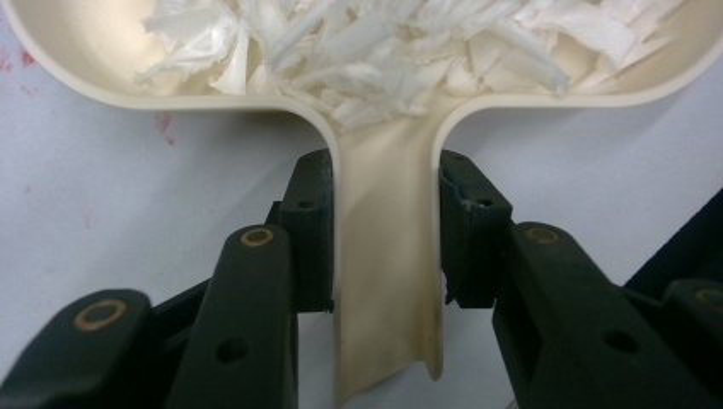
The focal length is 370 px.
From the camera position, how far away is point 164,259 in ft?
0.393

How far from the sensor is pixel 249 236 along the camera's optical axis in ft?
0.221

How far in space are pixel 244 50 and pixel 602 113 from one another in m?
0.107

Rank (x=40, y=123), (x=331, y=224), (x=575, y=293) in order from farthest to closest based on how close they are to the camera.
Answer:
(x=40, y=123) → (x=331, y=224) → (x=575, y=293)

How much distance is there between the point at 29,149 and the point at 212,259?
0.214ft

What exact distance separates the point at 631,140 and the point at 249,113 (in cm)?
11.9

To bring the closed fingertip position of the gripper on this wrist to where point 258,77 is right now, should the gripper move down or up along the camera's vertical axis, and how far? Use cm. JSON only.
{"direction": "up", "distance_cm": 2.8}

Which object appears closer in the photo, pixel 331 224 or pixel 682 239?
pixel 331 224

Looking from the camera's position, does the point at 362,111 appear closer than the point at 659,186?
Yes

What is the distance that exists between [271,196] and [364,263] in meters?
0.039

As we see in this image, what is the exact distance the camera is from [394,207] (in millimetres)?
96

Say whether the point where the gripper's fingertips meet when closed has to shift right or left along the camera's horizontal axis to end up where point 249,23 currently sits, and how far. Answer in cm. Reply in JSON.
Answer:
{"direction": "left", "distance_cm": 3.2}

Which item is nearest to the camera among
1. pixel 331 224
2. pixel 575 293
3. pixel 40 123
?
pixel 575 293

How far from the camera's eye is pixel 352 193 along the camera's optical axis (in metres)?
0.096

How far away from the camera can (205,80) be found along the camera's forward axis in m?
0.096

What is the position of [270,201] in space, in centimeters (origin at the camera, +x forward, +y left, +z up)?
(11.6, 2.9, 0.1)

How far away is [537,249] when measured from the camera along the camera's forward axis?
6.5cm

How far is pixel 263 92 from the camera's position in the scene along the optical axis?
0.309 ft

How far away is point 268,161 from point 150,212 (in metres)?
0.041

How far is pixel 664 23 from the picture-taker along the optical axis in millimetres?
94

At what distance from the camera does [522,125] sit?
11.5cm

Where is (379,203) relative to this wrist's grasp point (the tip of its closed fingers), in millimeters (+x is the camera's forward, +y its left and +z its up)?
(-12, 0, -4)

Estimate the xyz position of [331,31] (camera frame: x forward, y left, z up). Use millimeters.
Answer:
(87, 7, 41)

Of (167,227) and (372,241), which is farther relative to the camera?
(167,227)

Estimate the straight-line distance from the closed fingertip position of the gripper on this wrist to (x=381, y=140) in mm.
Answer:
17

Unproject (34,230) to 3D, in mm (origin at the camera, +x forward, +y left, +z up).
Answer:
(118, 105, -8)

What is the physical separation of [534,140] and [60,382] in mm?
122
